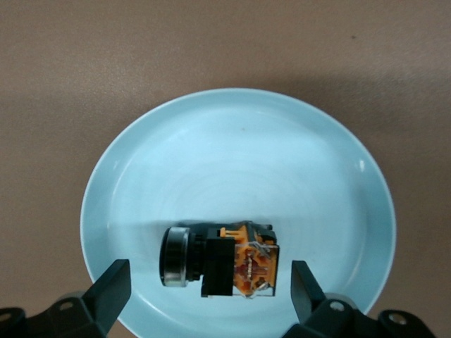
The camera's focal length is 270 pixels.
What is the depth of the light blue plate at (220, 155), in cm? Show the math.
Actual size ≈ 18.1 cm
Edges: (81, 213), (393, 213)
Size in the image = 393 − 81 = 312 px
Distance from the camera = focal length × actual size ÷ size in the image = 270 × 18.1 ÷ 312 = 15.7 cm
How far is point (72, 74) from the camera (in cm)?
16.1
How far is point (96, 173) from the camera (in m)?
0.16
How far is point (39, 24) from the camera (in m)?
0.15
